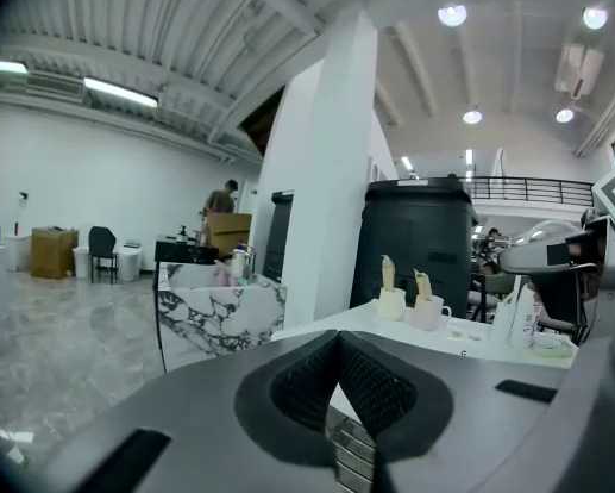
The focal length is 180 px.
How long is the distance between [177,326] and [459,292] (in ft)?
3.312

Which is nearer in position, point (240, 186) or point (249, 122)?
point (249, 122)

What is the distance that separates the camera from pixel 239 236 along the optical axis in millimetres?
1806

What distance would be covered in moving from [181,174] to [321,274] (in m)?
3.853

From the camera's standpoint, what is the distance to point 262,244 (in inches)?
58.52

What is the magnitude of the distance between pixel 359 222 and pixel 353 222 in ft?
0.167

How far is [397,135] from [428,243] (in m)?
5.096

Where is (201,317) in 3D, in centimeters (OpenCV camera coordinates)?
(-34.1, 22.3, 52.6)

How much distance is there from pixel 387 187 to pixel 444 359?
31.44 inches

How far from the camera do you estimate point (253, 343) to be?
65.7cm

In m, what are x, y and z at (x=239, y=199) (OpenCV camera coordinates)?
(-1.550, -1.050, 3.962)

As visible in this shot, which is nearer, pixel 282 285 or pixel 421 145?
pixel 282 285

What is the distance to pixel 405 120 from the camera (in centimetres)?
401.8

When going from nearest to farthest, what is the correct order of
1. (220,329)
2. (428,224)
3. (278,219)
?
(220,329) → (428,224) → (278,219)

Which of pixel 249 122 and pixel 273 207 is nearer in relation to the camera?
pixel 273 207

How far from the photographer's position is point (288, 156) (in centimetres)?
151.7

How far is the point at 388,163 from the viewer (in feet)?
9.683

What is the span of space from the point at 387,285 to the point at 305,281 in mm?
300

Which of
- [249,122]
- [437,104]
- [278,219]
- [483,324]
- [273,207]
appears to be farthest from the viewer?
[437,104]

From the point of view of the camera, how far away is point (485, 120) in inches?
104.21

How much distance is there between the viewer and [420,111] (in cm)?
349.0

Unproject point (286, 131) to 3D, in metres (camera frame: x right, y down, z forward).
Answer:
(-0.224, -1.052, 1.497)

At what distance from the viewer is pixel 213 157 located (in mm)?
3484
